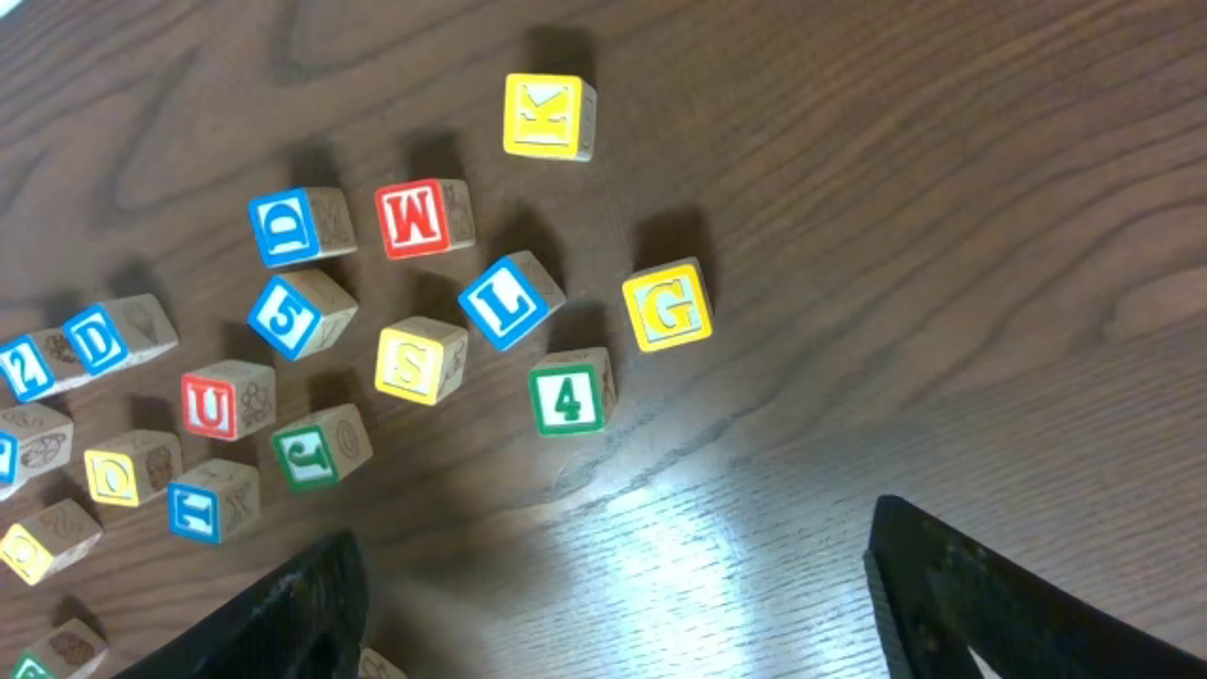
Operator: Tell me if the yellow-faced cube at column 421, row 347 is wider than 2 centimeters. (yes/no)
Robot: yes
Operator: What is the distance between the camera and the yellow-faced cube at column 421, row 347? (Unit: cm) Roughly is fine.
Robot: 27
